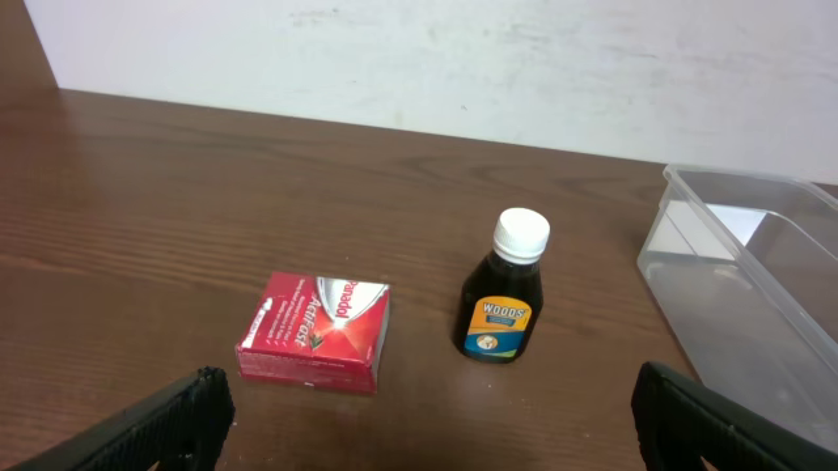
The distance separating the red box at pixel (317, 331) and the small dark bottle at pixel (500, 304) is roughly 12 cm.
The width of the red box at pixel (317, 331) is 8 cm.
The camera sees the red box at pixel (317, 331) at a depth of 27 cm.
